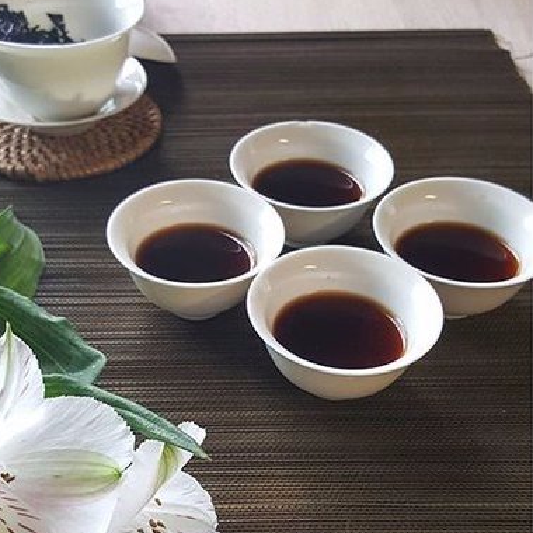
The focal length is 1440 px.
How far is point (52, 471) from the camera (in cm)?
37.8
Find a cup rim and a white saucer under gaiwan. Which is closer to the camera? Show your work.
Cup rim: at (331, 369), depth ≈ 48.9 cm
White saucer under gaiwan: at (11, 114), depth ≈ 61.8 cm
Compare the depths: 48.9 < 61.8
Answer: cup rim
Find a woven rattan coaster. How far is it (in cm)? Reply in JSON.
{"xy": [59, 149], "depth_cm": 61.1}
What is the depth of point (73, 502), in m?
0.378
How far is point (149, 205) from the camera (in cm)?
54.8
